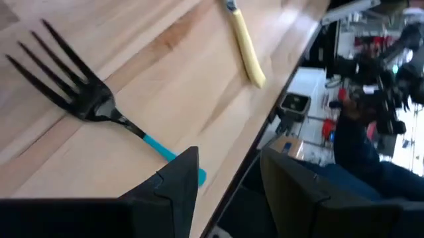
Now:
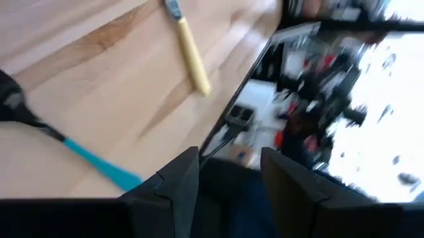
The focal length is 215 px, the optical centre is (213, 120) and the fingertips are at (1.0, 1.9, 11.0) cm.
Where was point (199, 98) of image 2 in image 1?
[253, 90]
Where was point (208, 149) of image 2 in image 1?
[262, 141]
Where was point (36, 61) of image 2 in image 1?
[120, 66]
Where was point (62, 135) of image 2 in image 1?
[141, 131]
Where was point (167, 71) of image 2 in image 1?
[223, 65]
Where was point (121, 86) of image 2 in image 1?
[185, 83]
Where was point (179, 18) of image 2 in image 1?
[233, 9]
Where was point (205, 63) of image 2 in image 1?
[258, 53]
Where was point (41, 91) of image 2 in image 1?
[124, 92]
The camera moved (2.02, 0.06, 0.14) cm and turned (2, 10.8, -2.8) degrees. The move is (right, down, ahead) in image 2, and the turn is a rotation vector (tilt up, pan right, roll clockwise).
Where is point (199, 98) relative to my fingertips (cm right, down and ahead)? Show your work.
In image 1: (253, 90)
Lens distortion: small
Corrected for the turn = (253, 90) rotated by (-2, -10.8, 2.8) degrees = (213, 99)
Disparity in x = 213 - 199 = 14 px
Pixels from centre = 213 - 213 = 0 px
Depth = (focal length * move right - pixels from centre * move ahead) / disparity = (215 * 2.02 - 0 * 0.14) / 14 = (434.3 - 0) / 14 = 434.3 / 14 = 31.0 cm
Right of the camera = (x - centre x) * depth / focal length = (199 - 213) * 31.0 / 215 = -2.0 cm
Down from the camera = (y - centre y) * depth / focal length = (98 - 120) * 31.0 / 215 = -3.2 cm
From the fingertips = (right, down, depth) - fingertips = (-2.0, -3.2, 31.0) - (1.0, 1.9, 11.0) = (-3.0, -5.1, 20.0) cm
Would the fingertips close on that exact spot? no
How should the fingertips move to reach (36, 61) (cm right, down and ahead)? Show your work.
In image 1: (120, 66)
Lens distortion: small
Corrected for the turn = (120, 66) rotated by (-2, -10.8, 2.8) degrees = (71, 63)
Disparity in x = 71 - 36 = 35 px
Pixels from centre = 71 - 213 = -142 px
Depth = (focal length * move right - pixels from centre * move ahead) / disparity = (215 * 2.02 - (-142) * 0.14) / 35 = (434.3 - (-19.88)) / 35 = 454.18 / 35 = 13.0 cm
Right of the camera ≈ -10.9 cm
Down from the camera ≈ -3.6 cm
From the fingertips = (right, down, depth) - fingertips = (-10.9, -3.6, 13.0) - (1.0, 1.9, 11.0) = (-11.9, -5.5, 2.0) cm
Would the fingertips close on that exact spot? no
